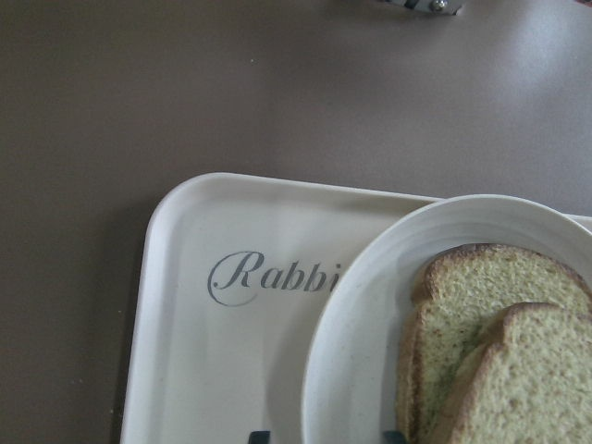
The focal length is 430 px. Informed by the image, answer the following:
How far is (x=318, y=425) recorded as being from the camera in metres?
0.21

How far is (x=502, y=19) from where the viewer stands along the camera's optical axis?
28.0 cm

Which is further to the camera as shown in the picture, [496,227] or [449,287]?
[496,227]

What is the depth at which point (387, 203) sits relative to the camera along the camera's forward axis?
232 millimetres

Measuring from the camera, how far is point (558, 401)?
0.623 feet

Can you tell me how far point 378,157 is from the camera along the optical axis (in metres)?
0.24

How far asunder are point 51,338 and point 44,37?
0.15 metres

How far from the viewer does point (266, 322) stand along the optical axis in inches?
8.35

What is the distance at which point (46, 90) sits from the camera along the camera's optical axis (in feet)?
0.69

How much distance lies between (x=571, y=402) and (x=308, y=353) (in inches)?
4.69

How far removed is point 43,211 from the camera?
0.660 ft

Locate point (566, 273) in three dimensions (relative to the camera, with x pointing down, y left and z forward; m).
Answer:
(0.026, -0.142, 0.225)

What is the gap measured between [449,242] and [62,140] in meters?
0.20

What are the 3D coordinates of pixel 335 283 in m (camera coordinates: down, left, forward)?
(0.031, -0.020, 0.223)

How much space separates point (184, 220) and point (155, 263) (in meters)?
0.02

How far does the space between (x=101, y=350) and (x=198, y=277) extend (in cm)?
5.3

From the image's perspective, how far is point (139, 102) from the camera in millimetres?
220

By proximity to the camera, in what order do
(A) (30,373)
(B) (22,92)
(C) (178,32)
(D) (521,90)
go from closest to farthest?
1. (A) (30,373)
2. (B) (22,92)
3. (C) (178,32)
4. (D) (521,90)

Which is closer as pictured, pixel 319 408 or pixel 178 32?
pixel 319 408

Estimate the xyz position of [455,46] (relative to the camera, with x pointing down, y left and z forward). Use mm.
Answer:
(-111, -99, 268)

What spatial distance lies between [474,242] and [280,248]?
4.13 inches

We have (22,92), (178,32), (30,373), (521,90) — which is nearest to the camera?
(30,373)

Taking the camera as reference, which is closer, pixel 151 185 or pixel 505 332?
pixel 505 332
